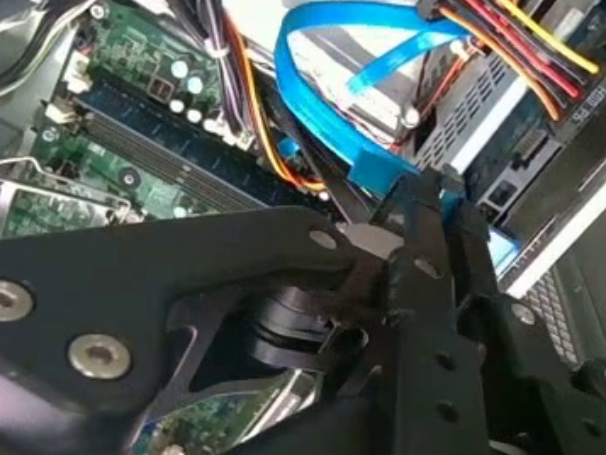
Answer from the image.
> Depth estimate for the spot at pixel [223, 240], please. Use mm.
About 99 millimetres from the camera.
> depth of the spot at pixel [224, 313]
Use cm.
Its depth is about 9.9 centimetres.
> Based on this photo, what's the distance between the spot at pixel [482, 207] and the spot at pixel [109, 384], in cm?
About 14.6 centimetres, straight-line.
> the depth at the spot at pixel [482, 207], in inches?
Its depth is about 7.7 inches.
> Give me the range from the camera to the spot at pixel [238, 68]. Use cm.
It's roughly 27.0 centimetres from the lens.
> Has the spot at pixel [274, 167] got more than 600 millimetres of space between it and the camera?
No
